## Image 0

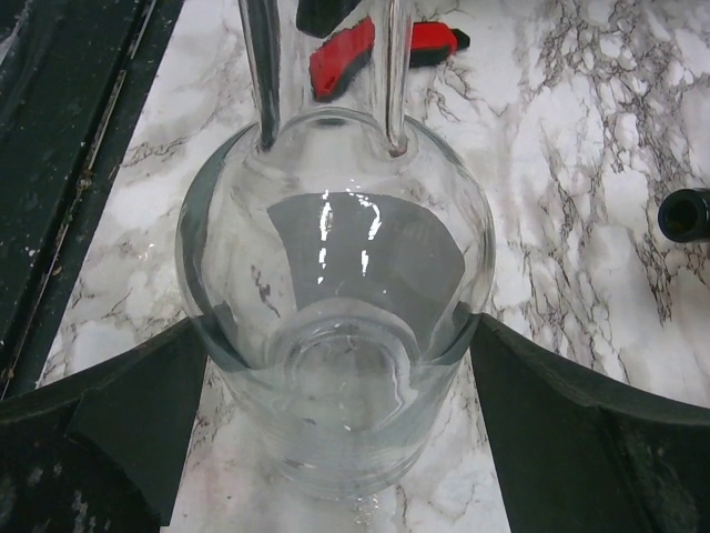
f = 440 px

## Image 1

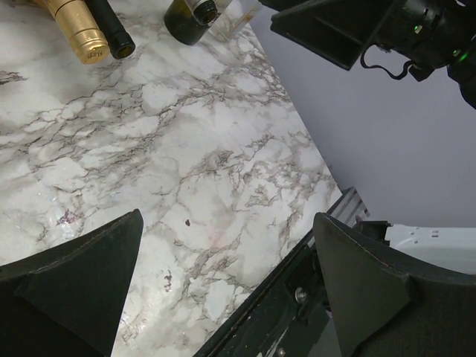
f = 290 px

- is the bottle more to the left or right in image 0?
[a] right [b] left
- [a] right
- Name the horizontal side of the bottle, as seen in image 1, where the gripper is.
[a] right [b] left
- [a] right
